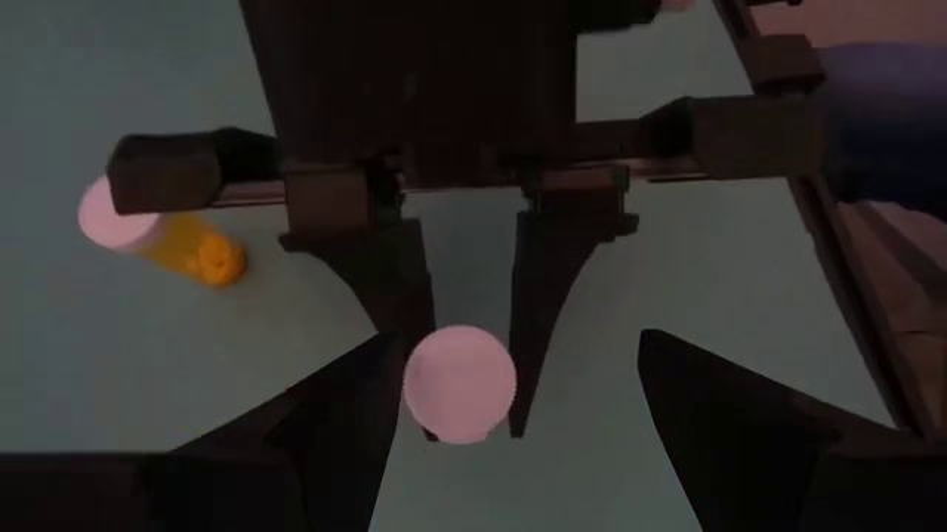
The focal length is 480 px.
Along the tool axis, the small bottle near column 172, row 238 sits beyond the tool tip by 6 cm.
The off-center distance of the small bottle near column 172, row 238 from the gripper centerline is 12 cm left.
